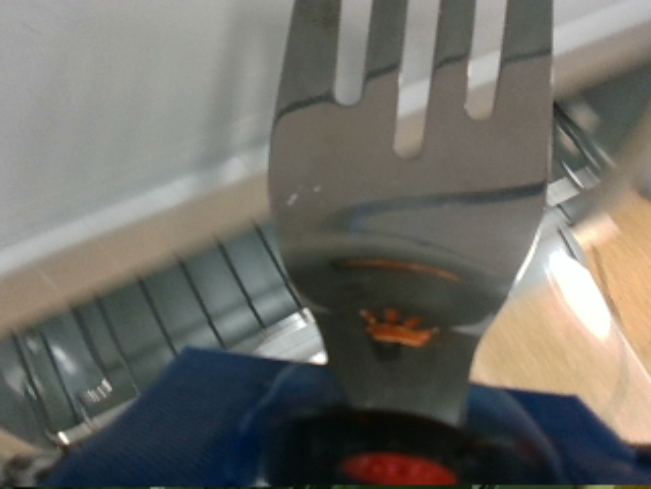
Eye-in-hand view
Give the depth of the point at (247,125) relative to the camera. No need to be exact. 16 cm
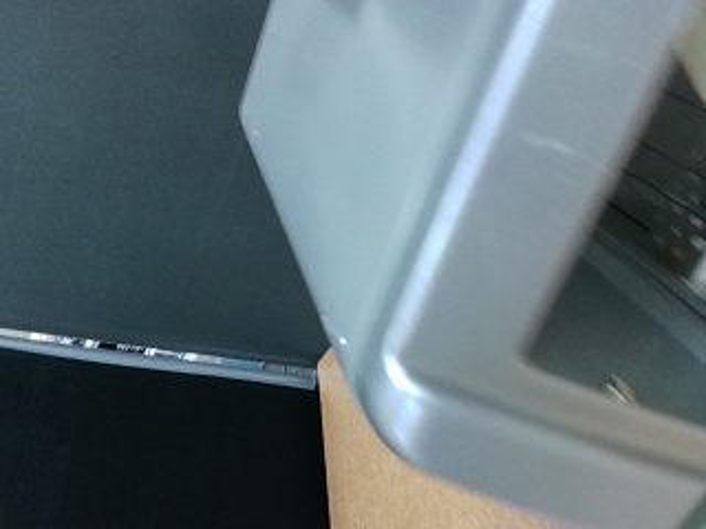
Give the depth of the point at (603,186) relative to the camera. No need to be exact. 11 cm
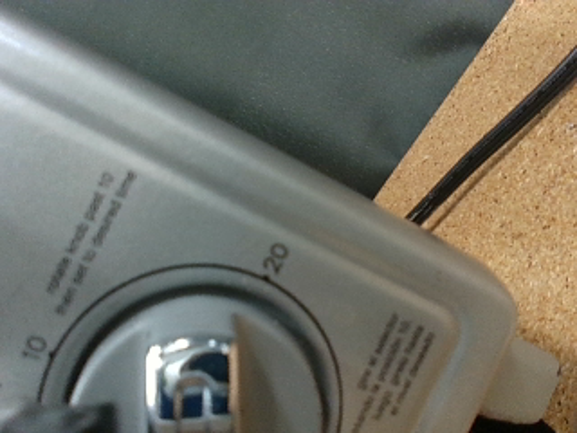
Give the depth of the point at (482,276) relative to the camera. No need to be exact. 9 cm
